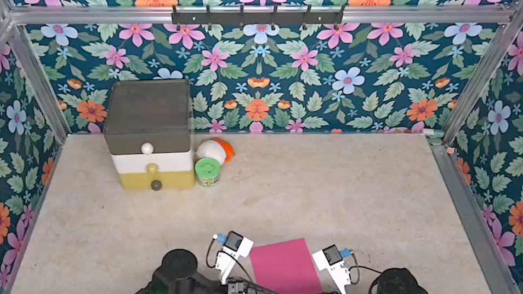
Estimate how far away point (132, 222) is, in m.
1.04
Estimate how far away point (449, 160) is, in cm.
121.8
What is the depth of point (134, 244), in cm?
100.1
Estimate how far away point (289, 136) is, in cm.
124.0
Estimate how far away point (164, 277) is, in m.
0.61
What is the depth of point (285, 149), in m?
1.20
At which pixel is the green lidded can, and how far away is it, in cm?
(209, 169), 107.6 cm
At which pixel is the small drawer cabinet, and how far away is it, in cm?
(147, 132), 94.9 cm
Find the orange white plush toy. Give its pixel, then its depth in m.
(219, 149), 1.118 m
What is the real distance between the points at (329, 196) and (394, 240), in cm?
19.6
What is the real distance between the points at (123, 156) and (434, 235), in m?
0.81
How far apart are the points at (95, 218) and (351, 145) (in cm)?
75.9
